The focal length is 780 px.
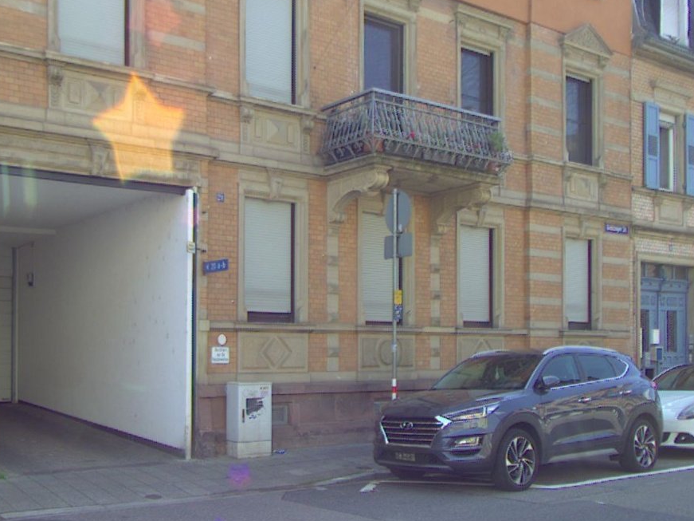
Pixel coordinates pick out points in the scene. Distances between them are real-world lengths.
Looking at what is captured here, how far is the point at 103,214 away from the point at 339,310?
4.34 m

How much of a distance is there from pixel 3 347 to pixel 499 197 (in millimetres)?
10978

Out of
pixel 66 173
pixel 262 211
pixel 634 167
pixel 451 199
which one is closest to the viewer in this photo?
pixel 66 173

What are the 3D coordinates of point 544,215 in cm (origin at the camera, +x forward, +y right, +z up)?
(1680, 387, 81)

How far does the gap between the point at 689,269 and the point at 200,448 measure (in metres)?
14.0

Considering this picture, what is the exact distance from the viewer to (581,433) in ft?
34.3

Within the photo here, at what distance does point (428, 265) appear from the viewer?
14553mm

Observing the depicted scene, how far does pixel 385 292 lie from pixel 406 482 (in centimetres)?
499

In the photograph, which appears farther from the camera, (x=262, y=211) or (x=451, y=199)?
(x=451, y=199)

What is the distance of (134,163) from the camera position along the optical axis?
1062 cm

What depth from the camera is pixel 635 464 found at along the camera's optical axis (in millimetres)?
11155

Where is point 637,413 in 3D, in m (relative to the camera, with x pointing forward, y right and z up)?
(11.25, 3.85, -2.01)

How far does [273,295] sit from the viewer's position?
12.4m

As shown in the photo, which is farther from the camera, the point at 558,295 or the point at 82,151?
the point at 558,295

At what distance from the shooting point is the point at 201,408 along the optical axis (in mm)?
10965

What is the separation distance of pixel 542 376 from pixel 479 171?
4689mm

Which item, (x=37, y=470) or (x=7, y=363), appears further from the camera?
(x=7, y=363)

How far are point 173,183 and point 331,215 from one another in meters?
2.85

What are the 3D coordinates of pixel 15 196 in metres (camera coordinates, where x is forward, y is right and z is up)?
(11.65, -5.11, 0.98)

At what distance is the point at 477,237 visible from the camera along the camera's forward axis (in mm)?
15783

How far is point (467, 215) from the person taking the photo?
50.4 ft

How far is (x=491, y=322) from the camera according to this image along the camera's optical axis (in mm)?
15591

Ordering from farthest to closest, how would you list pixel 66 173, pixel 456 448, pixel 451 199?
pixel 451 199 → pixel 66 173 → pixel 456 448
